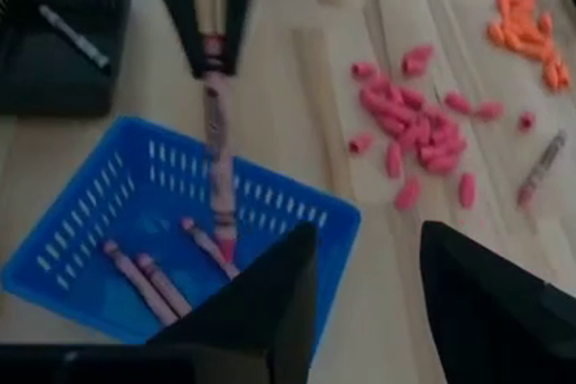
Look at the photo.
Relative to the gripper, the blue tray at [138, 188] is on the left.
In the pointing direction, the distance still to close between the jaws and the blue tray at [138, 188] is 201 mm.
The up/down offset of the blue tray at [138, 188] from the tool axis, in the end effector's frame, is 79 mm down.
